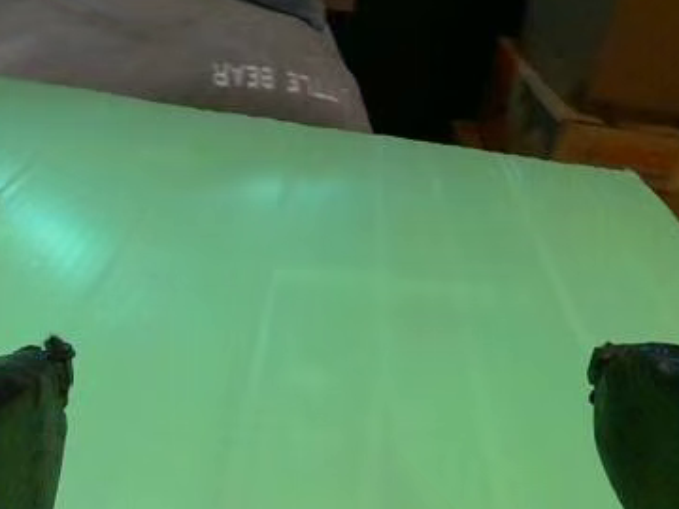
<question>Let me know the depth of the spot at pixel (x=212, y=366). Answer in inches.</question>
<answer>~9.1 in</answer>
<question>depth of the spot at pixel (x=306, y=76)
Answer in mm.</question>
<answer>~766 mm</answer>
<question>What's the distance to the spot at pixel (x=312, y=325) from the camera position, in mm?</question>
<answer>~261 mm</answer>
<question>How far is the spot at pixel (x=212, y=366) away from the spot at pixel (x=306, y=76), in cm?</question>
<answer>~57.6 cm</answer>
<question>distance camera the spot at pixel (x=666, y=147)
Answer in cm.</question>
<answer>~84.2 cm</answer>
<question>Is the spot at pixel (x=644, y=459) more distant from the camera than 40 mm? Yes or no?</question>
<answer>yes</answer>
